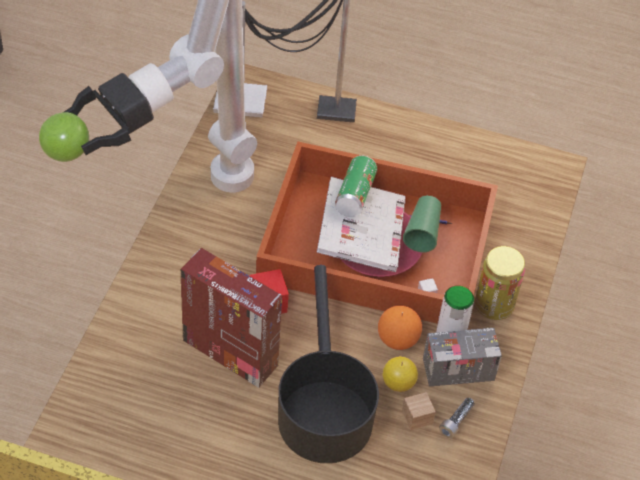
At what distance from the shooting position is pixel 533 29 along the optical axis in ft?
13.452

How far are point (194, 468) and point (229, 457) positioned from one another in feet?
0.205

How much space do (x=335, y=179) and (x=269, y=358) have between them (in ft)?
1.444

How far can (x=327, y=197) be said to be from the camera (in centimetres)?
265.3

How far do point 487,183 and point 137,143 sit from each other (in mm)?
1339

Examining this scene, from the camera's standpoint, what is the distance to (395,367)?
2.418 m

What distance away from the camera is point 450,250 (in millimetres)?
2657

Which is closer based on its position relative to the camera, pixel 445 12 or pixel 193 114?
pixel 193 114

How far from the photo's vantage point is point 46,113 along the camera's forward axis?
377.7 cm

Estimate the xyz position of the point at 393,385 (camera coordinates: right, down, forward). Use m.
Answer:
(0.128, 0.254, 2.420)

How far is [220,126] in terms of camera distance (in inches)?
102.84

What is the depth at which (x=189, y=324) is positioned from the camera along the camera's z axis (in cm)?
243.9

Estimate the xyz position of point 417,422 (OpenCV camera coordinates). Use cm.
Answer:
(16.8, 31.5, 238.9)

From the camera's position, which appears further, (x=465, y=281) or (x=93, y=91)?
(x=465, y=281)

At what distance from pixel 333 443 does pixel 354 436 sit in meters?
0.037

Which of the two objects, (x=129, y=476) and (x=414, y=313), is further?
(x=414, y=313)

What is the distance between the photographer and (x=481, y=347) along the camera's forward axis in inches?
95.45
